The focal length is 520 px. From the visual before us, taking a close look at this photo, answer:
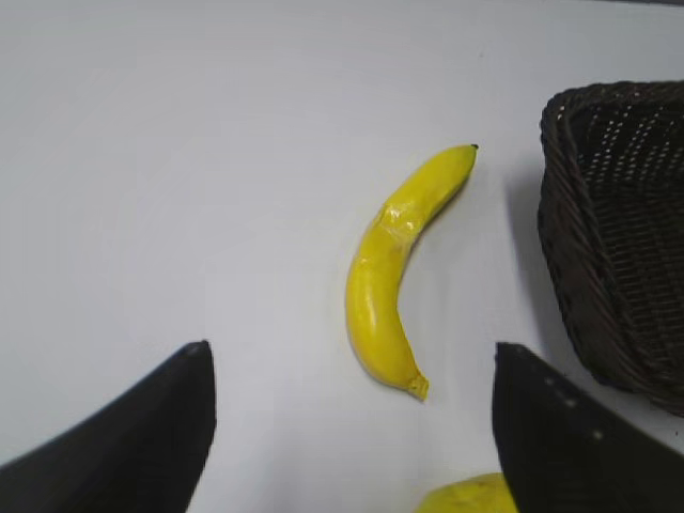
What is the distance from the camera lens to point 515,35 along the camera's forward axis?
45.9 cm

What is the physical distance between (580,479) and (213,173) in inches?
13.90

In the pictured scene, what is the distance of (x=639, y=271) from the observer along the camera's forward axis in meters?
0.367

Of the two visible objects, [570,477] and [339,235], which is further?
[339,235]

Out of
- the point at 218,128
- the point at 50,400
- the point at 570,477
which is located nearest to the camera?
the point at 570,477

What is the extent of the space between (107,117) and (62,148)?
0.041 metres

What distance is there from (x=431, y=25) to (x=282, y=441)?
0.359m

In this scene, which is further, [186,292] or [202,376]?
[186,292]

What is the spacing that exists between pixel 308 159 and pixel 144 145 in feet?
0.410

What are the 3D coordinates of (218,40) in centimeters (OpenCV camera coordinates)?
(-10.7, -17.1, 44.7)

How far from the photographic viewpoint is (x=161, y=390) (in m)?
0.094

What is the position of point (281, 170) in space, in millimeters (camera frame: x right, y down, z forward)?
(-48, -54, 397)

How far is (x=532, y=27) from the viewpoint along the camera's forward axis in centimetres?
46.4

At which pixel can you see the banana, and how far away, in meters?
(392, 273), 0.345 meters

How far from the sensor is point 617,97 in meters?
0.350

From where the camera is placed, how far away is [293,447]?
32.0cm

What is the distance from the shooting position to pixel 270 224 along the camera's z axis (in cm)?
37.8

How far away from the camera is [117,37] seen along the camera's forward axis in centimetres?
44.4
